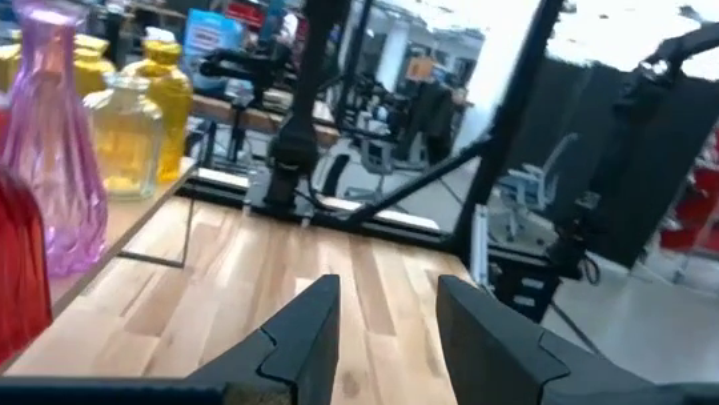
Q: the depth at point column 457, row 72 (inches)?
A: roughly 181.7 inches
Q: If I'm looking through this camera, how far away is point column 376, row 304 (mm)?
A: roughly 601 millimetres
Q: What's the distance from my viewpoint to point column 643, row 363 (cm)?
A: roughly 244.9 centimetres
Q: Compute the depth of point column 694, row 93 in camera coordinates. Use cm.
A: roughly 343.7 centimetres
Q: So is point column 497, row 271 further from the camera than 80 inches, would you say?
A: no
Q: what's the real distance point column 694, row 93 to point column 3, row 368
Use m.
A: roughly 4.393 metres
